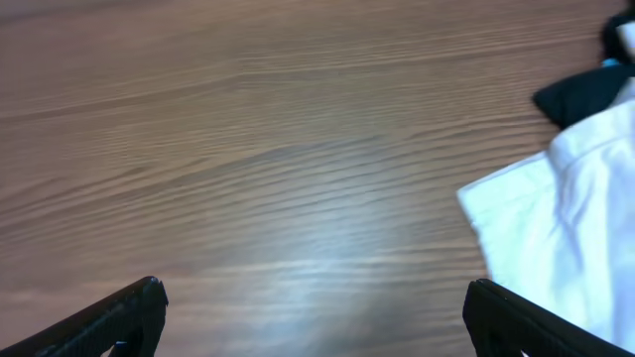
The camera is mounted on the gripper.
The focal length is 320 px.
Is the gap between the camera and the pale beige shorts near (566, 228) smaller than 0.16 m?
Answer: No
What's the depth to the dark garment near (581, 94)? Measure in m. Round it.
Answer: 0.31 m
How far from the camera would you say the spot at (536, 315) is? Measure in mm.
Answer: 69 mm
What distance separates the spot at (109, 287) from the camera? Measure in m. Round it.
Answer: 0.32 m
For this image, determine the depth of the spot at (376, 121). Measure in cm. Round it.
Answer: 35 cm
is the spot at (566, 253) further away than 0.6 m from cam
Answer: No
